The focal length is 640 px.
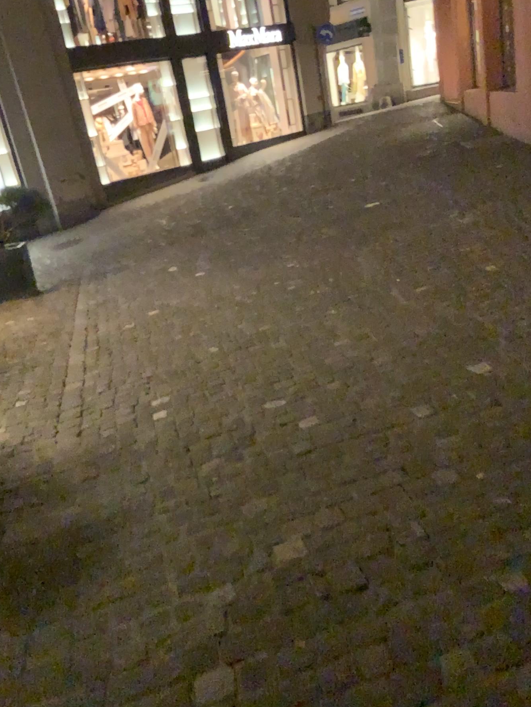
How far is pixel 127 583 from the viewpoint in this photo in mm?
2057

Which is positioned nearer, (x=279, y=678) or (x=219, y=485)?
(x=279, y=678)

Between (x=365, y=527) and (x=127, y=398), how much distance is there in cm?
198

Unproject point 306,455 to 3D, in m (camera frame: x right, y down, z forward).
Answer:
(0.16, 0.41, 2.54)

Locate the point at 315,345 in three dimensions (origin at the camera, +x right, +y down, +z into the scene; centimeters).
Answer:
(29, -5, 369)

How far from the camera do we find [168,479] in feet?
8.65

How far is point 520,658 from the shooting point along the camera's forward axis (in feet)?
4.80

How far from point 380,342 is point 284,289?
157 centimetres

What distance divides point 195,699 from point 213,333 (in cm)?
298

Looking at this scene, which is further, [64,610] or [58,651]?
[64,610]

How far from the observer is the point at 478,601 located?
5.41ft

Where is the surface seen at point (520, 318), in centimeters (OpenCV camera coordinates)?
(131, -18, 330)

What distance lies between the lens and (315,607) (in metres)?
1.76

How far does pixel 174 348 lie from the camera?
429cm

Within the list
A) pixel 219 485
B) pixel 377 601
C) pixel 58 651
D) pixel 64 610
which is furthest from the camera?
pixel 219 485

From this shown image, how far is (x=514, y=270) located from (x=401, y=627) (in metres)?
2.95

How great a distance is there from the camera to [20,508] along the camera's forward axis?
269 centimetres

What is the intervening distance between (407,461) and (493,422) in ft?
1.26

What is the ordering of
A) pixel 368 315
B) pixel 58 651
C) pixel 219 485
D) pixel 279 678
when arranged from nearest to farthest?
pixel 279 678, pixel 58 651, pixel 219 485, pixel 368 315

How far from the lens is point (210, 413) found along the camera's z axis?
10.4 feet

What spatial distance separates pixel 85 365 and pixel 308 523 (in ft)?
8.95

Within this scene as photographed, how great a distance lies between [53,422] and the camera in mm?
3557

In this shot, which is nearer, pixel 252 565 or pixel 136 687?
pixel 136 687
